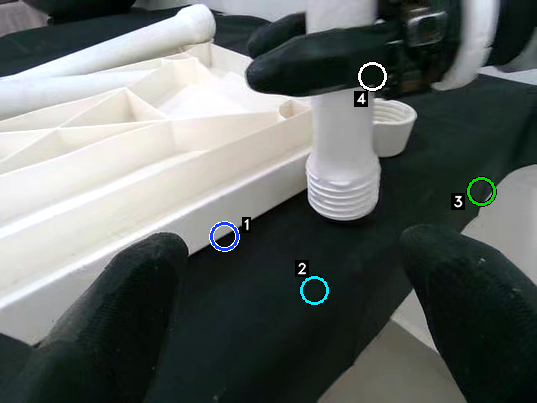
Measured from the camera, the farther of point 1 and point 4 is point 1.
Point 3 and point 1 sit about 26.7 cm from each other.
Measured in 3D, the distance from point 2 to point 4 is 13.0 cm.
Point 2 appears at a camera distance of 21.8 cm.
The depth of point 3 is 34.5 cm.
